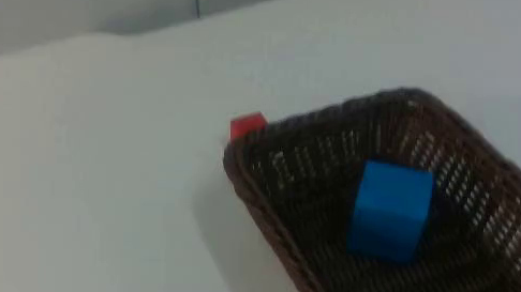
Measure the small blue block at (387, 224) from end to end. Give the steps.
True size ~ 6.7 cm
Edge pixels: (380, 256), (401, 167)
Apparent size = sqrt((401 - 380)**2 + (256 - 167)**2) = 91 px
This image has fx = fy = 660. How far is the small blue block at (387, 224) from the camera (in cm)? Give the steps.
Depth = focal length * true size / apparent size = 660 * 6.7 / 91 = 48.6 cm
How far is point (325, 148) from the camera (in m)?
0.539
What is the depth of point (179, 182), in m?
0.576
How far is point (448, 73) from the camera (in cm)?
67.5
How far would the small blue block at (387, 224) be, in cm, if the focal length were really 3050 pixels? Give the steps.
Depth = focal length * true size / apparent size = 3050 * 6.7 / 91 = 224.6 cm
